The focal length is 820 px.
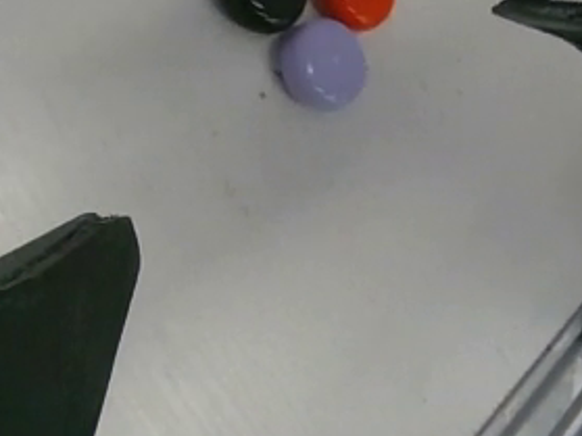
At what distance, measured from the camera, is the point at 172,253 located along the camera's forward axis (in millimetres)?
386

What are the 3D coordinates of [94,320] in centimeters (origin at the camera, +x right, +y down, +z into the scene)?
(-3.1, 1.6, 13.7)

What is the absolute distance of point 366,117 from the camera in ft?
1.485

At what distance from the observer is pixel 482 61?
1.666ft

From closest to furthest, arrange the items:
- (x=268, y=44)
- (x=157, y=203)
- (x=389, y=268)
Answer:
1. (x=157, y=203)
2. (x=268, y=44)
3. (x=389, y=268)

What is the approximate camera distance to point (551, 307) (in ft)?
1.715

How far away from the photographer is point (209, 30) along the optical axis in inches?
15.92

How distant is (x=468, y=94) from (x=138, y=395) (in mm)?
264

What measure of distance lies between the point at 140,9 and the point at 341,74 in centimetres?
10.6

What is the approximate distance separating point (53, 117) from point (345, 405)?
204mm

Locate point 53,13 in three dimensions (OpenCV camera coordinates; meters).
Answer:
(-0.105, -0.091, 0.363)

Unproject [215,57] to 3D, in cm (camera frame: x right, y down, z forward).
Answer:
(-3.7, -8.0, 40.5)

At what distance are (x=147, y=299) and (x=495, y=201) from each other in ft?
0.764

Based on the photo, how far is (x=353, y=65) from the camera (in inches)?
16.81

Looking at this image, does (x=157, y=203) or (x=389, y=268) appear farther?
(x=389, y=268)

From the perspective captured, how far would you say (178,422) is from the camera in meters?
0.383

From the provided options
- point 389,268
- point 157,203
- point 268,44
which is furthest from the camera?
point 389,268

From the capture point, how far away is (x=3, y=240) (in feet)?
1.138

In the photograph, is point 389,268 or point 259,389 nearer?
point 259,389

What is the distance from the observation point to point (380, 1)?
0.439 meters

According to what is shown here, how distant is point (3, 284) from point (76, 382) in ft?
0.087

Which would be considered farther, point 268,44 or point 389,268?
point 389,268

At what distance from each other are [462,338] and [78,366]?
1.234ft
